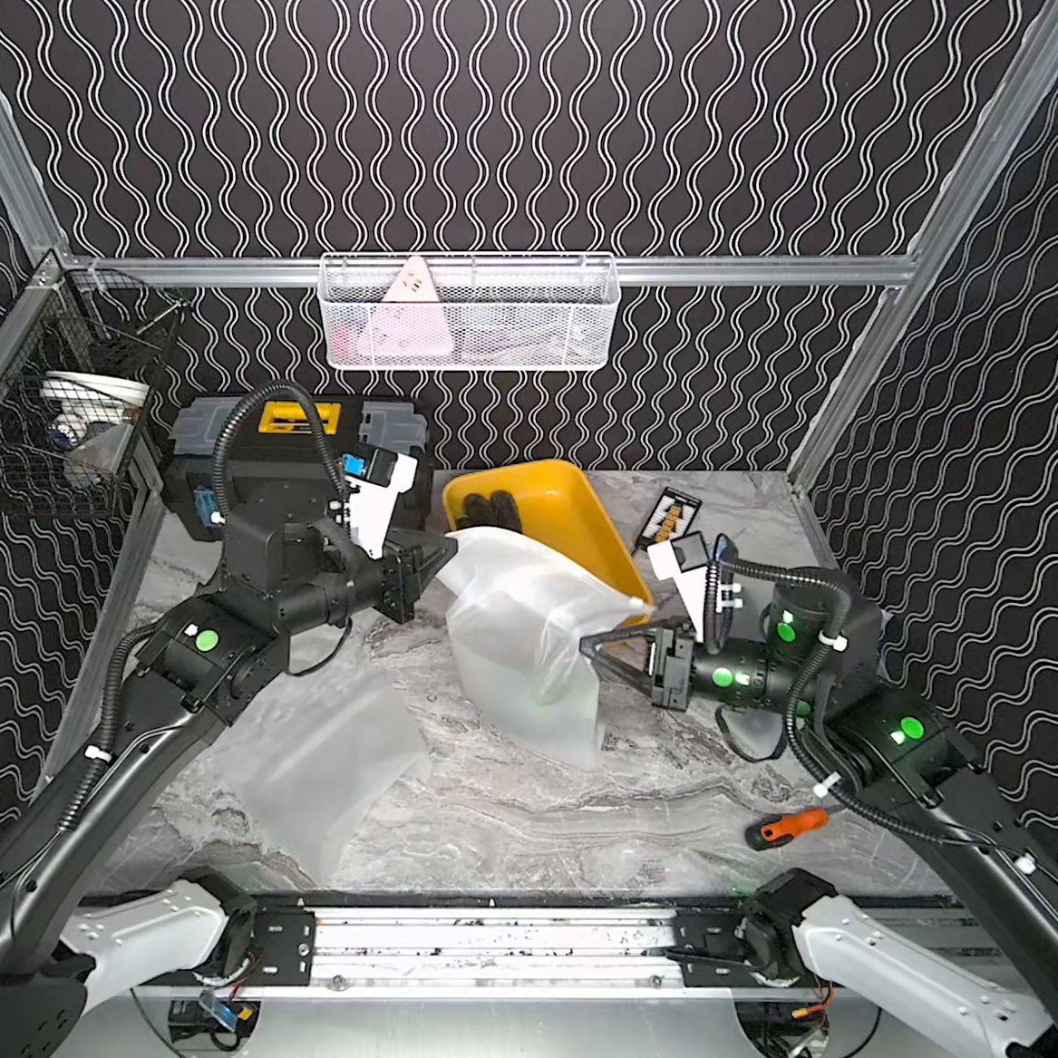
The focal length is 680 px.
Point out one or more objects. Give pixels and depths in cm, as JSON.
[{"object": "black wire basket", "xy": [63, 413], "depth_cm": 88.3}, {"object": "pink triangular card", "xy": [409, 321], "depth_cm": 88.0}, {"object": "white wire basket", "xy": [383, 310], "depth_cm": 90.5}]
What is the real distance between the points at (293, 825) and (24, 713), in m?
0.38
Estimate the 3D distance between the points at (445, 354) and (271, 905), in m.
0.72
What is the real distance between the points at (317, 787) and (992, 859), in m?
0.70
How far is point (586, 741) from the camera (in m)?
0.72
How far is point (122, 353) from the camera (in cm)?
96.3
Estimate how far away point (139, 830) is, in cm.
84.6
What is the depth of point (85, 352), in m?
0.96
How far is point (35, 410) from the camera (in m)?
0.93
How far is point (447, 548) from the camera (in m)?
0.64
